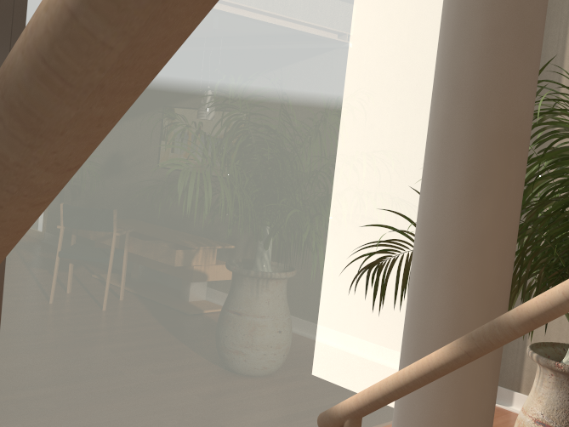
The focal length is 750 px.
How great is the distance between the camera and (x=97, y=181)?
112 inches

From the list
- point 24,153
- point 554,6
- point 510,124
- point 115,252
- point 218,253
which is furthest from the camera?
point 554,6

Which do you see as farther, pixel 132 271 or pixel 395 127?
pixel 395 127

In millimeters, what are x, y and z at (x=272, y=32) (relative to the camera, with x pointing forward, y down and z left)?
(3384, -817, 54)

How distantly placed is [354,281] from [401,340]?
0.81 metres

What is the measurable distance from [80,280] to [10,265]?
0.96 ft

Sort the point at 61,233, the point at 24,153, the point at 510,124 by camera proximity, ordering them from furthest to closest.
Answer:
the point at 61,233 > the point at 510,124 > the point at 24,153

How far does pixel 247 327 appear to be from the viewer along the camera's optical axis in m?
3.54

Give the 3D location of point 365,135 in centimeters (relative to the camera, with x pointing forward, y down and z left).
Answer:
(396, -41, -42)

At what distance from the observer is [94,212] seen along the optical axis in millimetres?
2866

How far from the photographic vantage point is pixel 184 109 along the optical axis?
3099mm

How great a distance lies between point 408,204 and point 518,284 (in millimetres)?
1089

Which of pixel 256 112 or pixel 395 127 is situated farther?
pixel 395 127

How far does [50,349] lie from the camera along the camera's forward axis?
111 inches

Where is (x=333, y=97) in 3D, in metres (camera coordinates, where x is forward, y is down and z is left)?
(3.74, -0.58, -0.24)

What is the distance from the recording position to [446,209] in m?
1.49

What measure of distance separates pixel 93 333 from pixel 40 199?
2.81 metres

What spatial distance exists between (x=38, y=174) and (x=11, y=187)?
11 mm

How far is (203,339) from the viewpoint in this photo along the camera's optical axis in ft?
11.0

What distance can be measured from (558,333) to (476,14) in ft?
12.4

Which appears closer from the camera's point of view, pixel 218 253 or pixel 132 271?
pixel 132 271

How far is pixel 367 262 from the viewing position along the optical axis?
4120 mm

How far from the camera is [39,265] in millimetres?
2736
